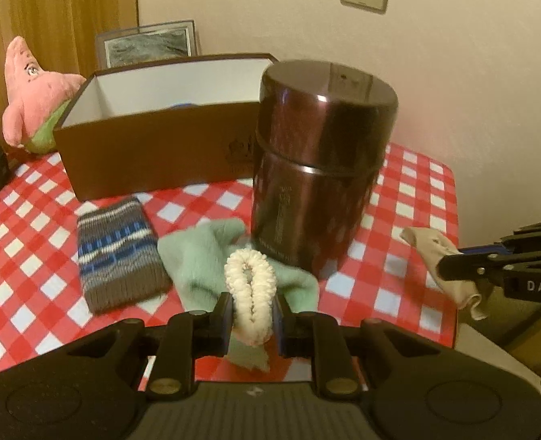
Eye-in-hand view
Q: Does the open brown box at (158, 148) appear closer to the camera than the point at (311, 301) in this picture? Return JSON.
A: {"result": false}
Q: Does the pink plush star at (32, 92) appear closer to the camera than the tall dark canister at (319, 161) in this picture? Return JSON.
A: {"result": false}
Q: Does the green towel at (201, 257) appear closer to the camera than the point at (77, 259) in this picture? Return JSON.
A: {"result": true}
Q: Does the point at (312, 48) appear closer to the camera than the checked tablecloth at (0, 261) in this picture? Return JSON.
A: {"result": false}
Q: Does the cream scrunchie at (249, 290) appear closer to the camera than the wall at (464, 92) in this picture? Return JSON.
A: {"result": true}
